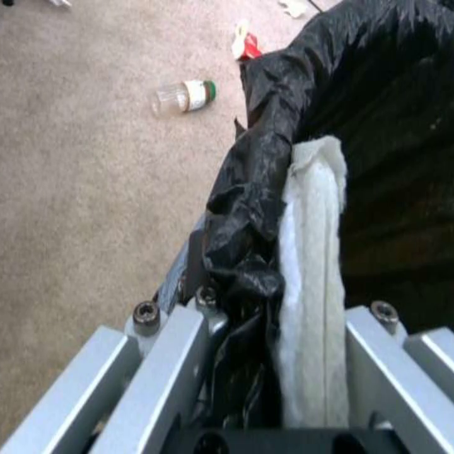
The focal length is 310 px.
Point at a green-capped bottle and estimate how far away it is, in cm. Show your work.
Location: (184, 96)
Endpoints: (151, 104), (215, 91)
Span in the image = √((215 - 151)² + (104 - 91)²) = 65 px
Actual span ≈ 16.2 cm
Distance = focal length · actual span / span in the image = 310 · 16.2 / 65 = 77.3 cm
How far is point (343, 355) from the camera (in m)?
0.09
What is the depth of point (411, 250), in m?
0.19
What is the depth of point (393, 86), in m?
0.16
